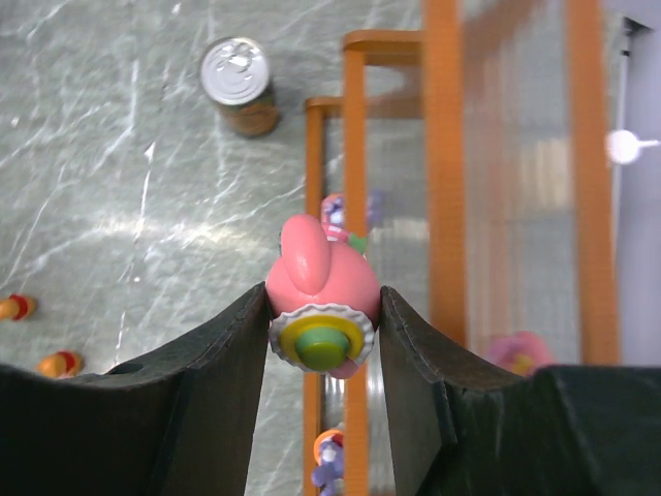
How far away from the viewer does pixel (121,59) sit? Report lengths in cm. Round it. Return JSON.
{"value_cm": 52}
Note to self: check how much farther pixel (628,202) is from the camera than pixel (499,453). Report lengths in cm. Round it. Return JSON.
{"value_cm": 49}
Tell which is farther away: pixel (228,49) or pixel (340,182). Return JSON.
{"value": "pixel (340,182)"}
